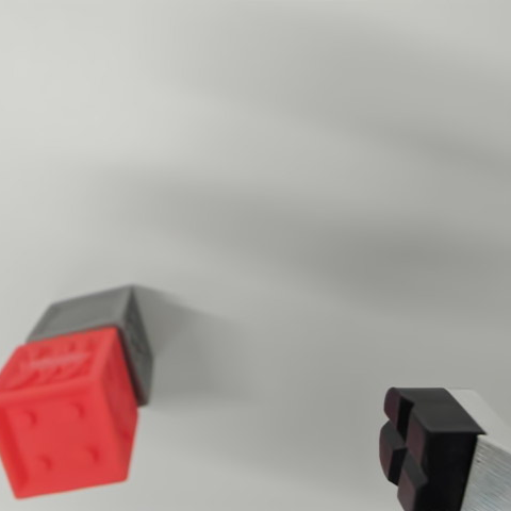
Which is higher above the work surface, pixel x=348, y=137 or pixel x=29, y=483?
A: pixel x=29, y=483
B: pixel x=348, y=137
A
